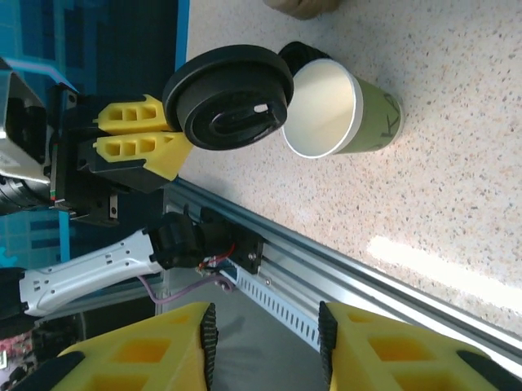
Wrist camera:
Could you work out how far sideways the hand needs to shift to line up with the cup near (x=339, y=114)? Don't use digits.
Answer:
right eighty-six millimetres
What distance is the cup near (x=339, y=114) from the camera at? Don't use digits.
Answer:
three hundred sixty-four millimetres
